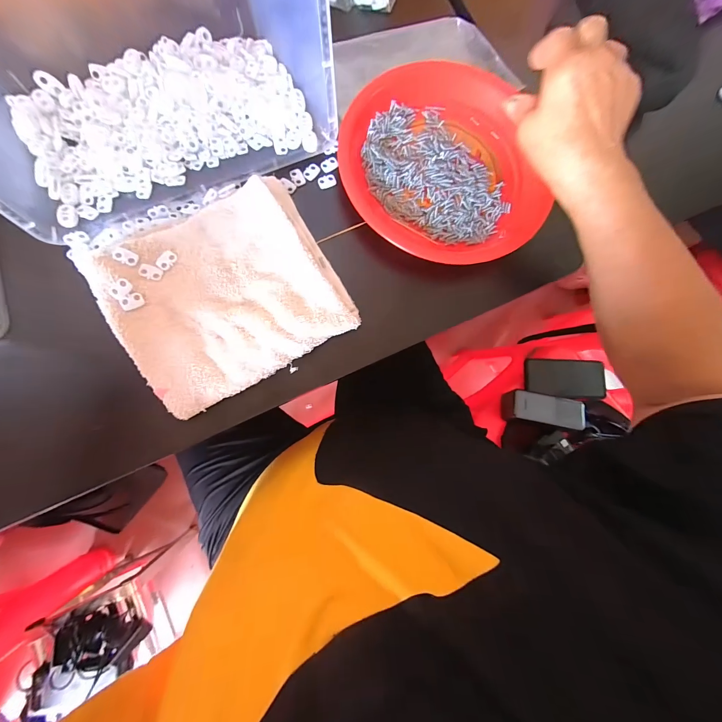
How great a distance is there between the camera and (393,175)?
0.328m

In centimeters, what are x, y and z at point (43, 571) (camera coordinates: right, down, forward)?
(-97.0, 64.2, 93.1)

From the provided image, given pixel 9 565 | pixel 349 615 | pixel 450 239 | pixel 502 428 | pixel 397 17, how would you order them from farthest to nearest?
pixel 9 565 > pixel 502 428 > pixel 397 17 > pixel 450 239 > pixel 349 615

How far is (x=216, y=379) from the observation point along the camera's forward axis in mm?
268

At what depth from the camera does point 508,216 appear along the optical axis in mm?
337

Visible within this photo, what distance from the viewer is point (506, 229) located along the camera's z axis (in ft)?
1.079

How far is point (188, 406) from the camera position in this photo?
266mm

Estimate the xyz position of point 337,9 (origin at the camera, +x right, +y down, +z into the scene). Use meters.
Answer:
(-0.027, -0.406, 0.354)

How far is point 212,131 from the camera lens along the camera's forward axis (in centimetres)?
30.7

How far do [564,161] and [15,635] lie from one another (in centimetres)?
127.8

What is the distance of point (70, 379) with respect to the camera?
1.571 feet

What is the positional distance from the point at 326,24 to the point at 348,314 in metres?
0.226

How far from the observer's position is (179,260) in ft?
0.947

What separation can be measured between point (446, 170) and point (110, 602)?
0.985m

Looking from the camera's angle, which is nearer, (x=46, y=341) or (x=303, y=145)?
(x=303, y=145)

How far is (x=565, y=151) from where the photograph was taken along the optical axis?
25.7 centimetres

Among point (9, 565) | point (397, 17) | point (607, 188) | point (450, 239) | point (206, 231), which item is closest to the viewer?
point (607, 188)

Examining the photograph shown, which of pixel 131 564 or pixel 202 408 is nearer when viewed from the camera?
pixel 202 408

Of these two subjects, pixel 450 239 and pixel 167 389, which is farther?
pixel 450 239

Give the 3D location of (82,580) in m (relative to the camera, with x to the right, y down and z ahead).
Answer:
(-0.756, 0.597, 0.829)

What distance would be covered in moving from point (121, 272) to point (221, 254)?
0.086m

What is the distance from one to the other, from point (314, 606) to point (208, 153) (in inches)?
15.62

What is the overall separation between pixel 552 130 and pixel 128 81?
0.400m
